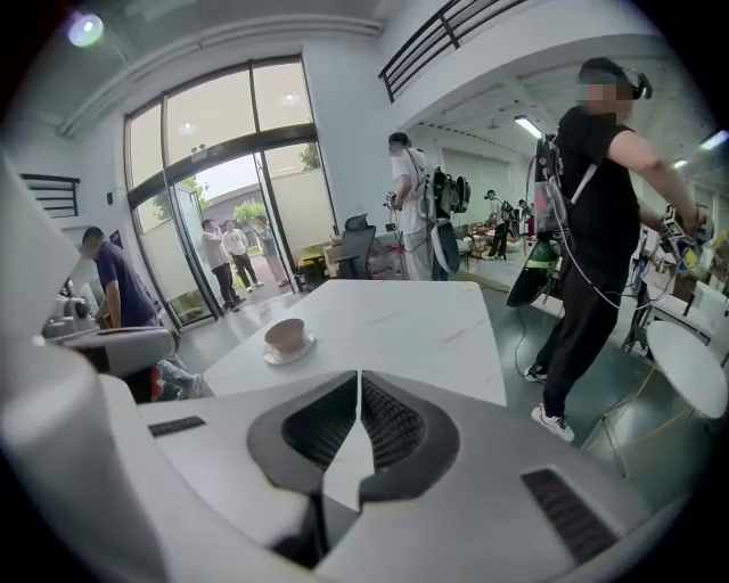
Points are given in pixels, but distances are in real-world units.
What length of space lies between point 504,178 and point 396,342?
6.078m

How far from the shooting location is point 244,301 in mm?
2891

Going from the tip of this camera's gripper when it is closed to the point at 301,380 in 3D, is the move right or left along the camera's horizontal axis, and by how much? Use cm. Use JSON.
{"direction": "left", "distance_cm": 12.9}

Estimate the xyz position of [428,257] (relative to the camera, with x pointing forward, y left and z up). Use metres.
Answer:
(1.383, -0.555, 0.251)

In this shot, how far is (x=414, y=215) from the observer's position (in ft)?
4.189

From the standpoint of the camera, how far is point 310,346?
1.446ft

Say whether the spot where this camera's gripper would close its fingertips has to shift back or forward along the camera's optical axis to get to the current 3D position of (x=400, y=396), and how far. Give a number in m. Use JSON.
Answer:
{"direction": "back", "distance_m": 0.027}

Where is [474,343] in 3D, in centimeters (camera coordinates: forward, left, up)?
(34.2, -25.4, -12.7)

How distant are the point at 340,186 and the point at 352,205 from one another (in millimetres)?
367

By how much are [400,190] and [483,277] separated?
92.42 inches

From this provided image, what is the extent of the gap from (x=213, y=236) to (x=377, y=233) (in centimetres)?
278.3

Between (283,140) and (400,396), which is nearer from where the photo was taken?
(400,396)

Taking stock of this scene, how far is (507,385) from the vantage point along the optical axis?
877mm

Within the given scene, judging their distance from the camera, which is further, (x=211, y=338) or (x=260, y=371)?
(x=211, y=338)

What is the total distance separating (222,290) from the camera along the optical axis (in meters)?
2.633

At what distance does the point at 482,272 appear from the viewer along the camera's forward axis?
2845 millimetres

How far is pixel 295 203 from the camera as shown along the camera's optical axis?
2579mm

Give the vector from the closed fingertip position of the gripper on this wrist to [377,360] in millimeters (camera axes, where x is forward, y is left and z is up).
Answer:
(259, -40, -109)

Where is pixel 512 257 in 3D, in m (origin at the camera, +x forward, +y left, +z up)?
(3.206, -3.434, 0.687)

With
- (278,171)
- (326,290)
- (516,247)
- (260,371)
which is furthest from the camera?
(516,247)

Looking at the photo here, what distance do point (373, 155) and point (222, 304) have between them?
12.291 feet

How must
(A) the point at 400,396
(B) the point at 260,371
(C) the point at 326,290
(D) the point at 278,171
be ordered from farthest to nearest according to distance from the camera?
(D) the point at 278,171 > (C) the point at 326,290 > (B) the point at 260,371 > (A) the point at 400,396

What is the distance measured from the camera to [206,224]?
7.312 feet

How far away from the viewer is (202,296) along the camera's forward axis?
7.589 ft

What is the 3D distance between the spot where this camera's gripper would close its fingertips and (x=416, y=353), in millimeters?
300

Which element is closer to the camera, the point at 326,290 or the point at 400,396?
the point at 400,396

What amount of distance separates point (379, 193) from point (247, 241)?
2.411 meters
